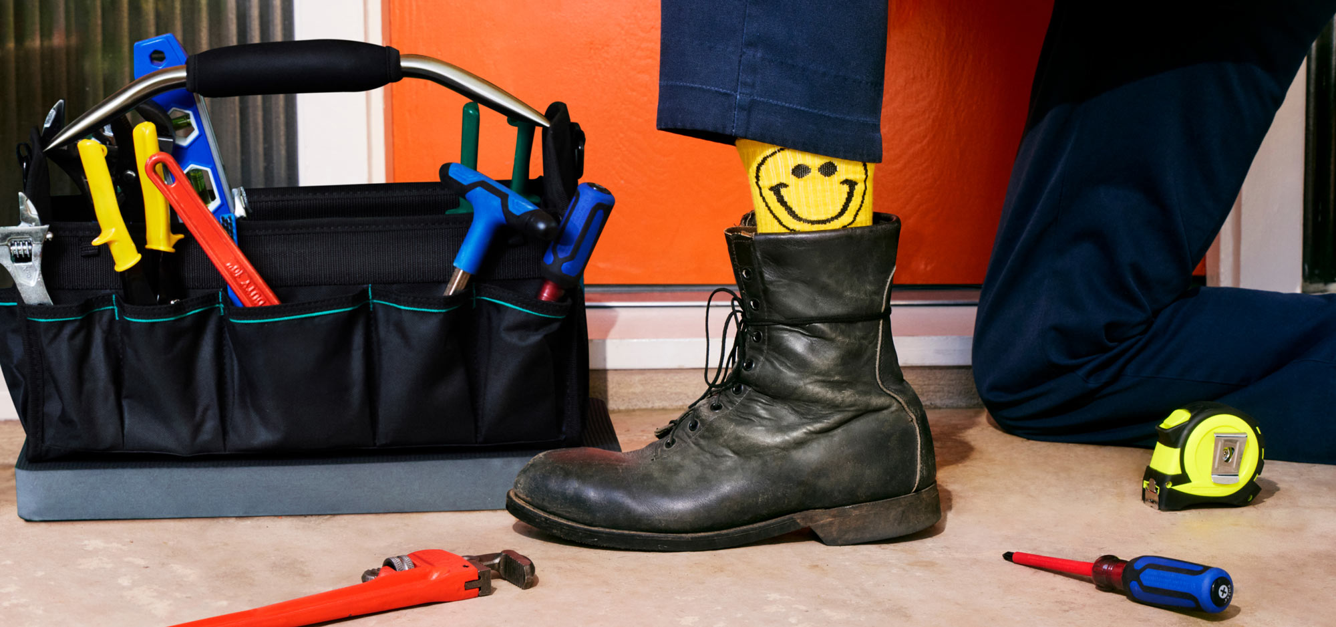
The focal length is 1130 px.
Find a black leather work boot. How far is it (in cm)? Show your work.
Pixel: (767, 418)
Edges: (582, 543), (887, 334)
Size in pixels = sqrt((887 - 582)^2 + (543 - 334)^2) = 370 px
Real size: about 27.5 cm
Distance from the camera = focal length * real size / size in pixels = 1130 * 27.5 / 370 = 84.0 cm
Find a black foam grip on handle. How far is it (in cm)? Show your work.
Pixel: (290, 68)
Edges: (186, 73), (397, 63)
Size in pixels = sqrt((397 - 186)^2 + (73 - 63)^2) = 211 px
Real size: about 16.2 cm
Distance from the camera = focal length * real size / size in pixels = 1130 * 16.2 / 211 = 86.8 cm
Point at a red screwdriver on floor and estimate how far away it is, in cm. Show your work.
Pixel: (1146, 577)
Edges: (1002, 553), (1232, 593)
Size in pixels = sqrt((1232 - 1002)^2 + (593 - 553)^2) = 233 px
Real size: about 14.9 cm
Distance from the camera = focal length * real size / size in pixels = 1130 * 14.9 / 233 = 72.3 cm
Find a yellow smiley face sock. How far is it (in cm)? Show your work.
Pixel: (805, 188)
Edges: (747, 175), (871, 204)
Size in pixels = sqrt((871 - 747)^2 + (204 - 175)^2) = 127 px
Real size: about 9.3 cm
Distance from the camera = focal length * real size / size in pixels = 1130 * 9.3 / 127 = 82.7 cm
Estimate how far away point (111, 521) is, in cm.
91.0
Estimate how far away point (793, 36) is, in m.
0.776
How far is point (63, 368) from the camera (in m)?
0.881
